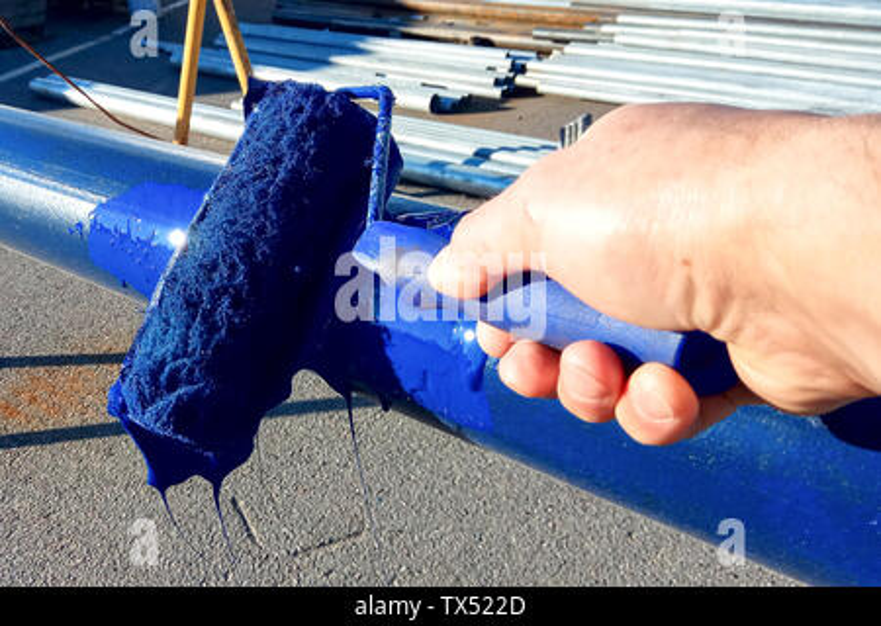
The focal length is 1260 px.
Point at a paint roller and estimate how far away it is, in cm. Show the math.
Location: (290, 286)
Edge pixels: (149, 310), (719, 345)
Apparent size = √((719 - 149)² + (345 - 310)²) = 571 px
Real size ≈ 19.0 cm
Depth = focal length · real size / apparent size = 1260 · 19.0 / 571 = 41.9 cm
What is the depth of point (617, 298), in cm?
37.2
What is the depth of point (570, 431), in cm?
41.4
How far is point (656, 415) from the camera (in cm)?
36.5
